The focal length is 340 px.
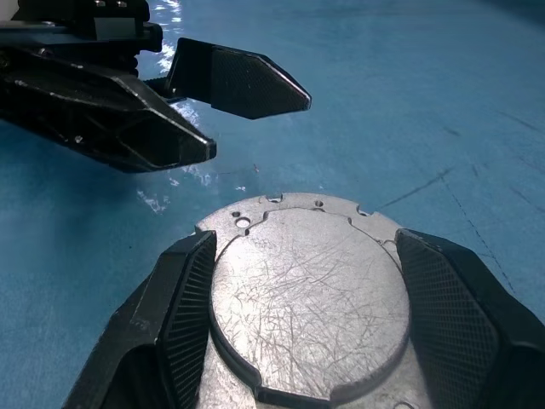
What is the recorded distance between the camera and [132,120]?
9.6 centimetres

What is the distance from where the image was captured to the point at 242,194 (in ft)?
0.579

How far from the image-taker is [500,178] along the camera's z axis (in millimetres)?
198

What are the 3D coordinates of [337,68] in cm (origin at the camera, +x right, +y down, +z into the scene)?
(6.1, -12.1, 29.6)

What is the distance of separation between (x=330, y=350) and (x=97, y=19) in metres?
0.130

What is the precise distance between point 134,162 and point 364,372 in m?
0.087

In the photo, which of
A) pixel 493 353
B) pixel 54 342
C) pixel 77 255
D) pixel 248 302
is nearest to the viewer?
pixel 493 353

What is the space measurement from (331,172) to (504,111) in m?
0.171

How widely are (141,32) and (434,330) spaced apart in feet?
0.489

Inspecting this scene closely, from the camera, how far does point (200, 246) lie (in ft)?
0.302

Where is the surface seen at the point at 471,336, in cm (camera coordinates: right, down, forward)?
(4.0, 2.6, 6.6)

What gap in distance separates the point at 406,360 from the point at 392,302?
0.015m

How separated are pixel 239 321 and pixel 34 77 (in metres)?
0.098

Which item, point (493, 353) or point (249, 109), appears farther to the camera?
point (249, 109)

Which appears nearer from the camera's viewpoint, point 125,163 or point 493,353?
point 493,353

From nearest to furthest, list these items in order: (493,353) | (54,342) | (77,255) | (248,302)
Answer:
(493,353), (248,302), (54,342), (77,255)

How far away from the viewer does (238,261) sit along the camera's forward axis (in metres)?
0.101

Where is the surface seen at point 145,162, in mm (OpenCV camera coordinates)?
(-39, -14, 105)

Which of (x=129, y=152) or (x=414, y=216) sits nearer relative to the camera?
(x=129, y=152)

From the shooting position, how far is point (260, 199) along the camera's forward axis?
4.92 inches

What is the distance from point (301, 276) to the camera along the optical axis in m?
0.097

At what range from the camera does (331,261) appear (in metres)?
0.101

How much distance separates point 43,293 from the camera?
0.129m
